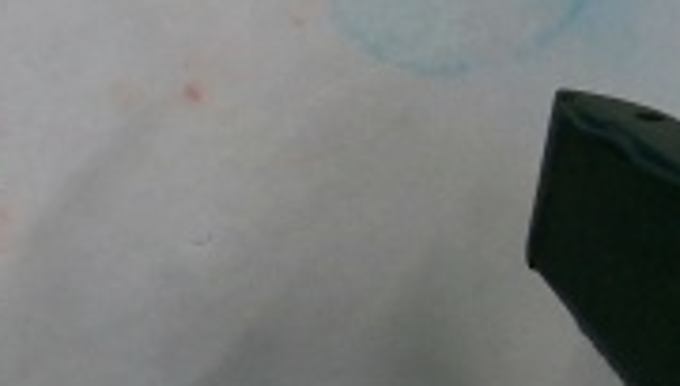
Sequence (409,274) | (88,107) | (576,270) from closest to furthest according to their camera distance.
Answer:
(576,270) → (409,274) → (88,107)

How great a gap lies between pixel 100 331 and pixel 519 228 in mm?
68

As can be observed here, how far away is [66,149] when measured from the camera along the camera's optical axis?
0.147 meters

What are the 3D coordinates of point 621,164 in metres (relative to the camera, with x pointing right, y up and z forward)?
(0.029, 0.003, 0.091)

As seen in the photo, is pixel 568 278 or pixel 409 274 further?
pixel 409 274

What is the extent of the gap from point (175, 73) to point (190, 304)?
4.6 centimetres

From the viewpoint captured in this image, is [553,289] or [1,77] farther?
[1,77]

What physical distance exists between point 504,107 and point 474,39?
0.048 ft

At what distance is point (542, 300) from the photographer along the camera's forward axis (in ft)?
0.412

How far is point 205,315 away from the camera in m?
0.129

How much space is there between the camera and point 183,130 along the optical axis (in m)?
0.146

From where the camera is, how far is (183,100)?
14.8 cm

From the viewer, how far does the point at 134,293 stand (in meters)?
0.132

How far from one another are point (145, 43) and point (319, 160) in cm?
4.4

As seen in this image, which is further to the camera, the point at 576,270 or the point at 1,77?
the point at 1,77

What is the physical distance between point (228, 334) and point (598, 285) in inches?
2.24

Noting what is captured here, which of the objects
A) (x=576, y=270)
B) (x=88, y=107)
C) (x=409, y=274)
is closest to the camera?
(x=576, y=270)

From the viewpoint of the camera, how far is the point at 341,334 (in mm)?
126

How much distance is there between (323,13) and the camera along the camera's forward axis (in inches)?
6.05

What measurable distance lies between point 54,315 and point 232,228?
0.033 meters

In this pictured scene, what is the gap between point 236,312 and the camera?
0.129 meters

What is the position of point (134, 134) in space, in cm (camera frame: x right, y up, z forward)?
(-3.8, 1.1, 14.6)

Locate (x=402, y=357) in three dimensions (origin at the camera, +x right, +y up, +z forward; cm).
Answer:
(0.9, -2.4, 12.4)
